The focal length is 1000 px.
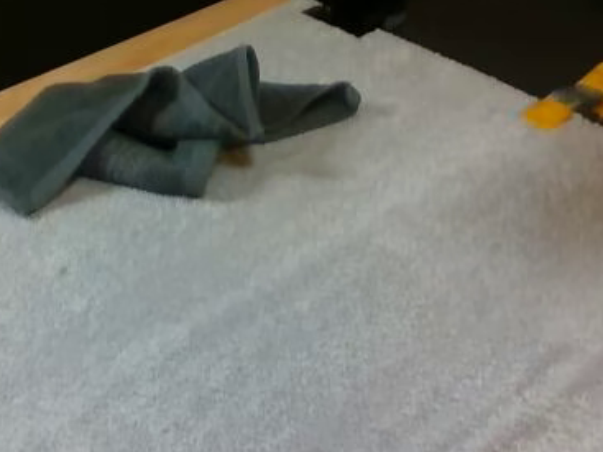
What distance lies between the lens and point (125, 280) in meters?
0.592

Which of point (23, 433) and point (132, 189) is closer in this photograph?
point (23, 433)

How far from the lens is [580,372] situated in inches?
21.58

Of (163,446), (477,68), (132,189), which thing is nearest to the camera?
(163,446)

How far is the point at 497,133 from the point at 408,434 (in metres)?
0.289

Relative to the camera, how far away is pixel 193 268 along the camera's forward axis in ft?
1.975

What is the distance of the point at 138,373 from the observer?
537mm

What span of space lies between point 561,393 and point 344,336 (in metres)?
0.117

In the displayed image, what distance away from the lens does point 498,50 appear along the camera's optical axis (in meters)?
0.925

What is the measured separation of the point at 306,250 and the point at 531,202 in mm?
156

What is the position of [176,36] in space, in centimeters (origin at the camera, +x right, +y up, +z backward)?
(-10.5, 15.9, -83.4)

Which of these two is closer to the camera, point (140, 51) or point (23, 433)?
point (23, 433)

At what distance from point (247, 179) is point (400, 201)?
10.2 cm

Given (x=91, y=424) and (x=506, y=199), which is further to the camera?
(x=506, y=199)

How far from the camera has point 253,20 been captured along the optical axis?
85.4 centimetres

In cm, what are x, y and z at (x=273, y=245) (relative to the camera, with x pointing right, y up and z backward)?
(-1.7, -1.2, -62.1)

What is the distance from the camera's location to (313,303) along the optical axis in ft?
1.912

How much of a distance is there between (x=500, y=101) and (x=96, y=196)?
314mm

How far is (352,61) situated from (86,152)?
238 millimetres

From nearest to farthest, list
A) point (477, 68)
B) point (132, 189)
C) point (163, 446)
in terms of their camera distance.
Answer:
point (163, 446)
point (132, 189)
point (477, 68)

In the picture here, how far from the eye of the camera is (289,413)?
520mm

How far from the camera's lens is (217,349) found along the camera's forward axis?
21.78 inches

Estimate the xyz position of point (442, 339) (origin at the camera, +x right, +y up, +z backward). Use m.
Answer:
(0.078, -0.063, -0.564)
